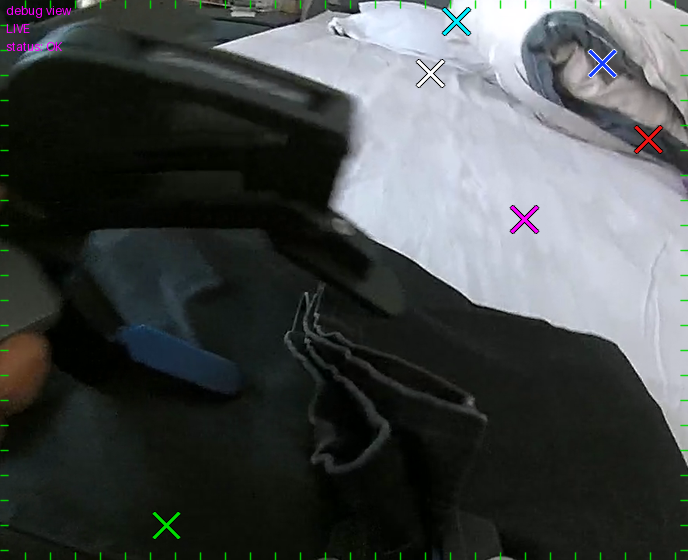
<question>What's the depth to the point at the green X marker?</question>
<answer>about 131 millimetres</answer>
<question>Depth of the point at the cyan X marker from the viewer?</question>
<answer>about 1105 millimetres</answer>
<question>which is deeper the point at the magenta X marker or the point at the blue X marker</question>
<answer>the point at the blue X marker</answer>
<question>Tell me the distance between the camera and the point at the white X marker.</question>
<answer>about 985 millimetres</answer>
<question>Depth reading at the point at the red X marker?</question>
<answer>about 939 millimetres</answer>
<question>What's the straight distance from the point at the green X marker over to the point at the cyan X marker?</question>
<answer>about 1284 millimetres</answer>
